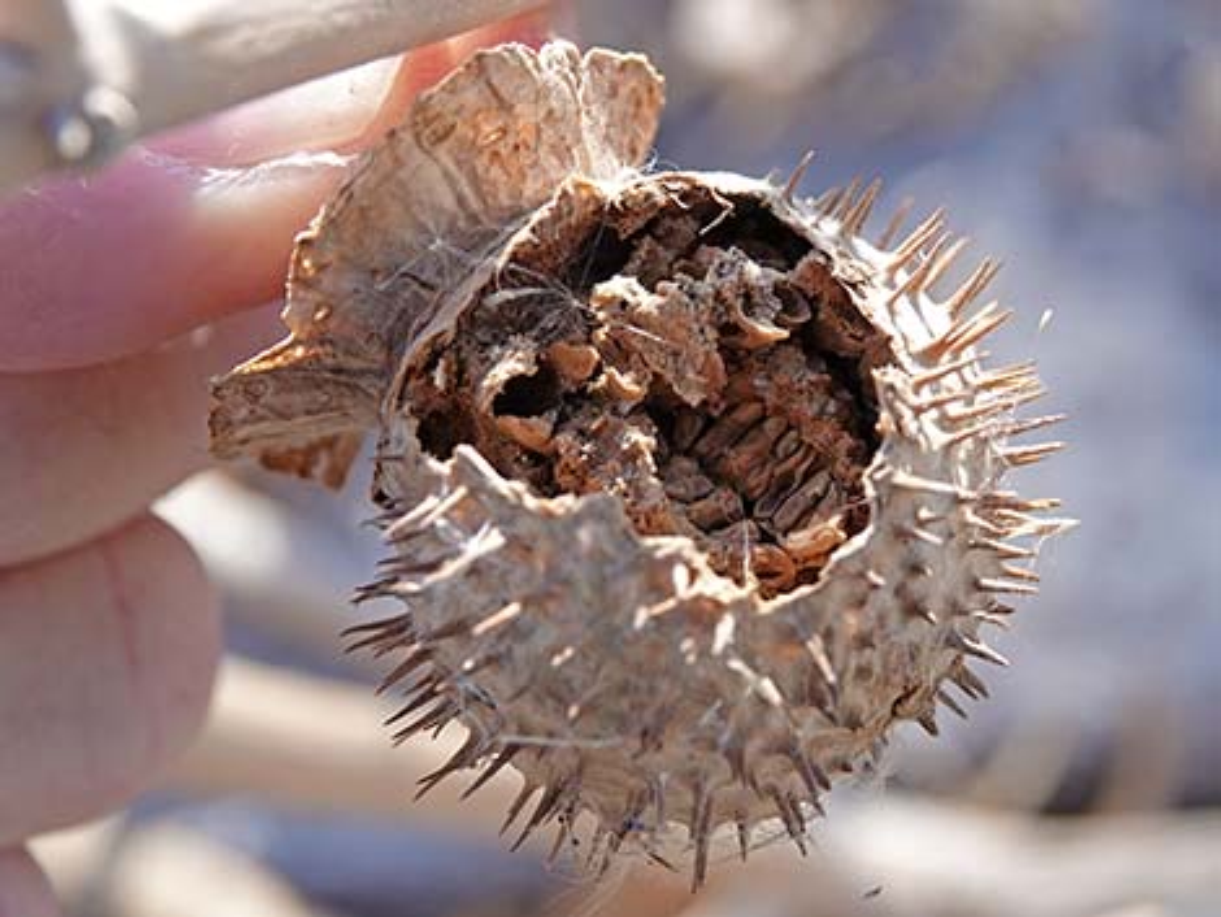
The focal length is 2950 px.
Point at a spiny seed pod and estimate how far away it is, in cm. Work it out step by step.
Pixel: (650, 458)
Endpoints: (370, 154), (931, 731)
Span in pixels = sqrt((931 - 370)**2 + (731 - 154)**2) = 805 px
True span ~ 4.6 cm
Distance = focal length * true span / span in pixels = 2950 * 4.6 / 805 = 16.9 cm
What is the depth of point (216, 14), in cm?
15.0
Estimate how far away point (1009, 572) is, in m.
0.171
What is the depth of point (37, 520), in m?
0.200
